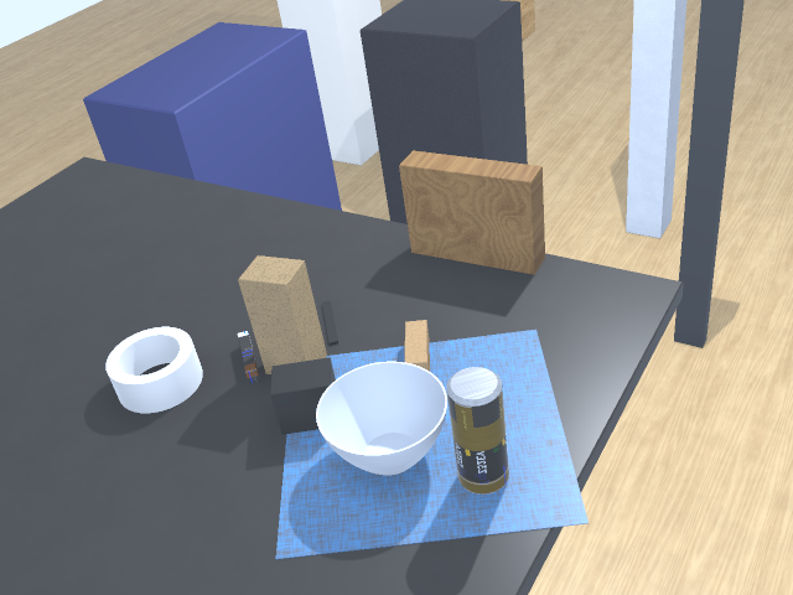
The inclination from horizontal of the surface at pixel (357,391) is 67°.
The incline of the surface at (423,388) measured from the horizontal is 68°.
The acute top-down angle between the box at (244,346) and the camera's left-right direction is 74°.
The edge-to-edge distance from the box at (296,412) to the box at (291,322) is 0.036 m.
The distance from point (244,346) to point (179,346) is 0.082 m.
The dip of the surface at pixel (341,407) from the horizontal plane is 65°.
